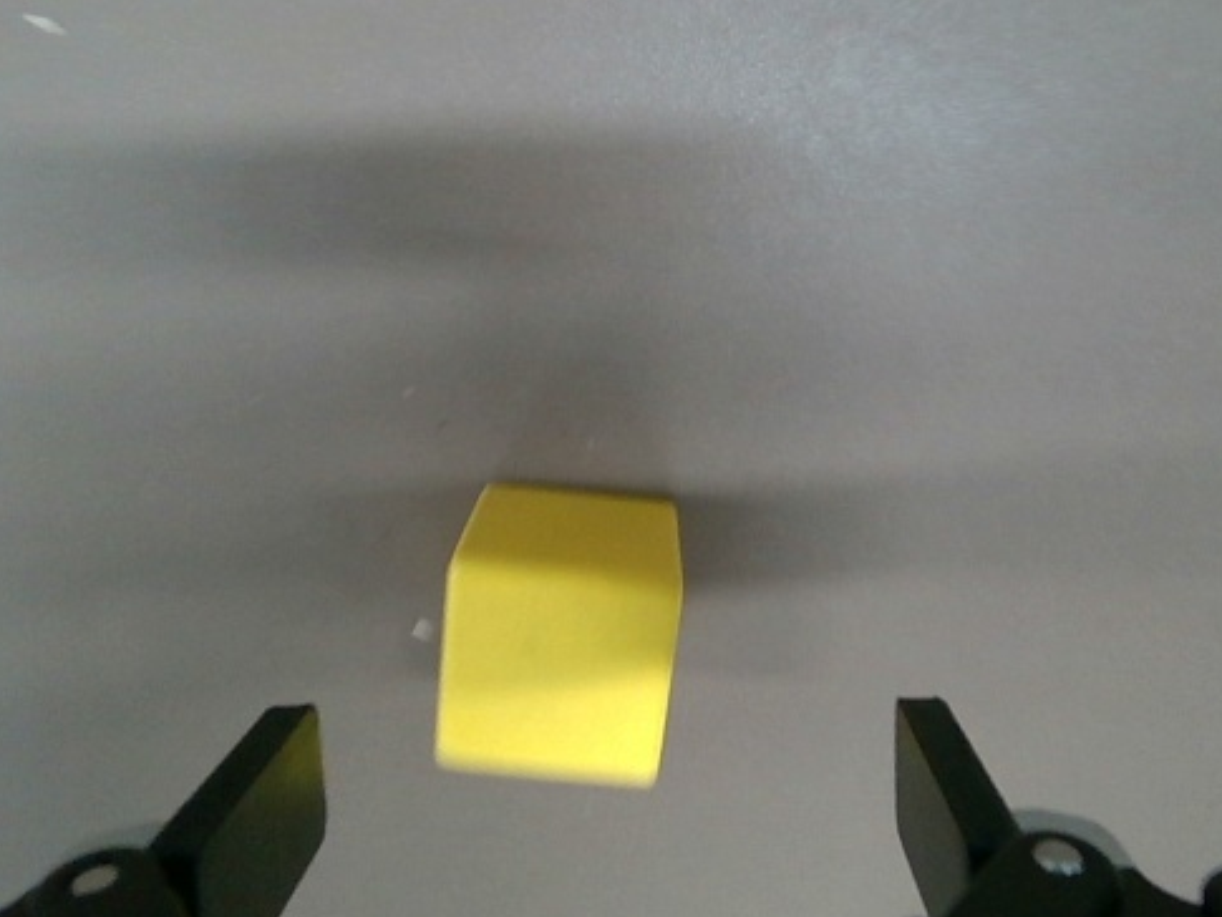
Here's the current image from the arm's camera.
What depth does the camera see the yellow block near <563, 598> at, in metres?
about 0.210 m

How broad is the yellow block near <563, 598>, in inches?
about 2.0 in

